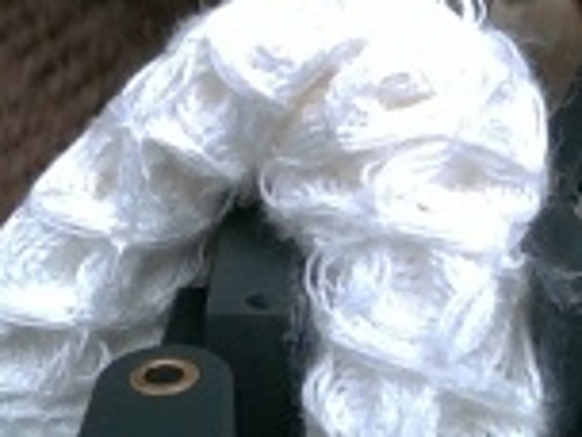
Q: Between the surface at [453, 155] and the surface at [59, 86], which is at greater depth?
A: surface at [59, 86]
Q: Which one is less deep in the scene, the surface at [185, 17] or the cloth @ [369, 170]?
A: cloth @ [369, 170]
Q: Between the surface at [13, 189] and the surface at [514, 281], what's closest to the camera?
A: surface at [514, 281]
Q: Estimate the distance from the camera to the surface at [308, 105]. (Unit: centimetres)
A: 7.9
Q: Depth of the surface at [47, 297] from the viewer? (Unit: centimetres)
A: 8.5
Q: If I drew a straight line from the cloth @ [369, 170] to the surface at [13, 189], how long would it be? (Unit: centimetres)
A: 18.2
